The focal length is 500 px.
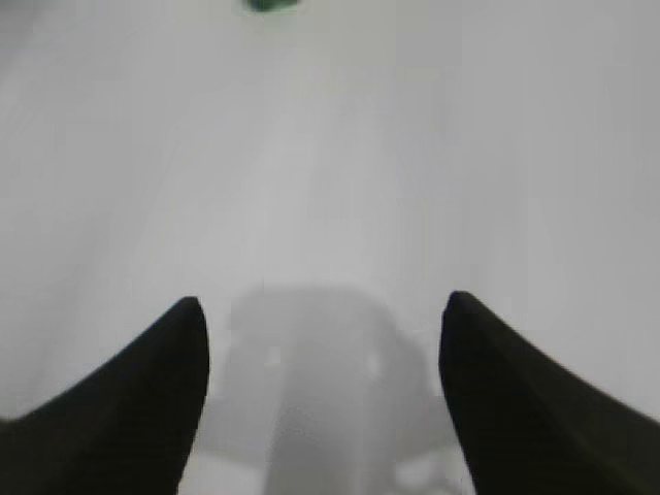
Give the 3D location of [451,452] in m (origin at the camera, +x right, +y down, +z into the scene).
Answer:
(0.056, 0.106, 0.242)

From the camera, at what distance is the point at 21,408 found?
9.94 inches

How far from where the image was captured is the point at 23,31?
36.9 centimetres

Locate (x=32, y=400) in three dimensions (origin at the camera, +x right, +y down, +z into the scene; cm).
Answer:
(-14.9, 8.6, 25.4)

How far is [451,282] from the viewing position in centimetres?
28.1

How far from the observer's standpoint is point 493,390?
9.4 cm

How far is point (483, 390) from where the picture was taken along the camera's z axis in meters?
0.099

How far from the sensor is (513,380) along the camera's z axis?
0.087 meters

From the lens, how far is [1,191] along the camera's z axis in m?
0.309

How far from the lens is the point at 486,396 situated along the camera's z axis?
0.319ft

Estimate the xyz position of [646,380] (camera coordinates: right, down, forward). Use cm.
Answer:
(15.8, 7.6, 25.6)

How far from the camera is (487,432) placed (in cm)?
9.6
